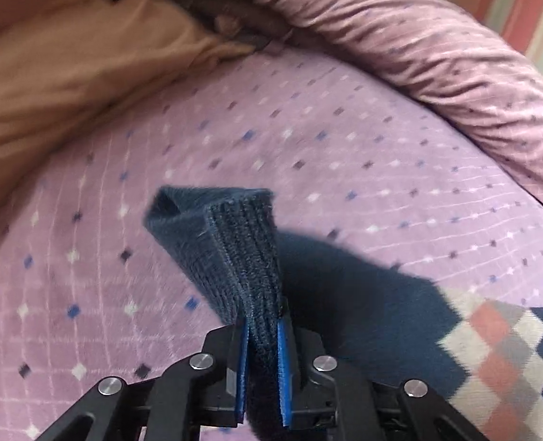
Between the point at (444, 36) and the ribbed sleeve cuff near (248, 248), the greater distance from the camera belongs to the point at (444, 36).
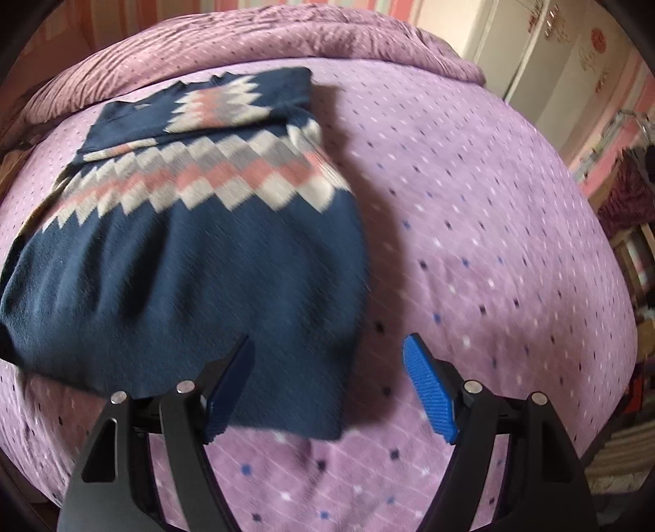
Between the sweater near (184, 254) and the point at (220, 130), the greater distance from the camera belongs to the point at (220, 130).
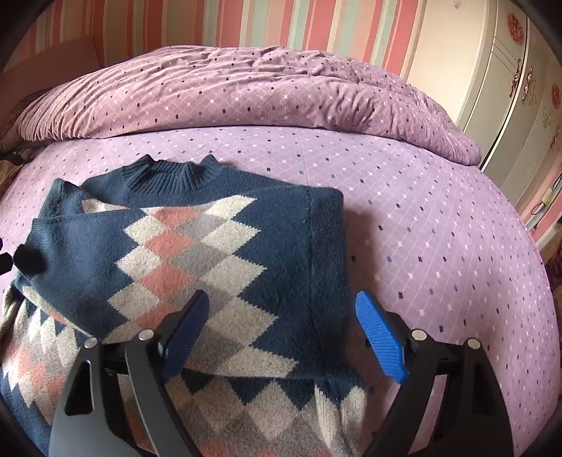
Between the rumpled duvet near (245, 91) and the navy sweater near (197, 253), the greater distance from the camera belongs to the rumpled duvet.
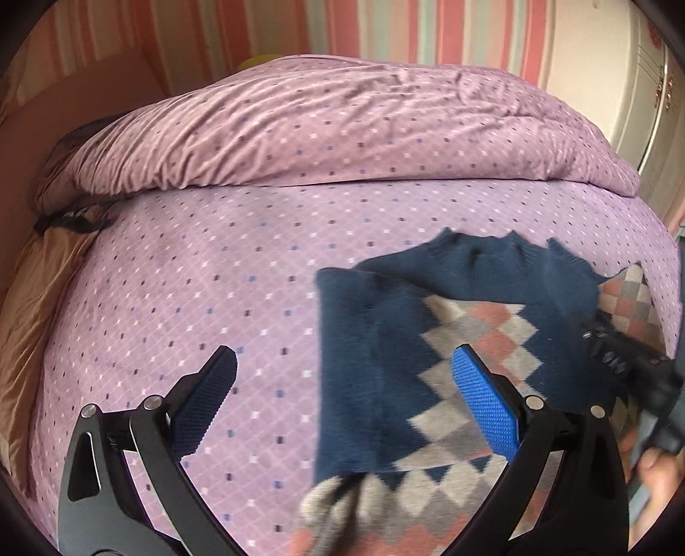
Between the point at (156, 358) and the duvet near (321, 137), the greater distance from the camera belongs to the duvet near (321, 137).
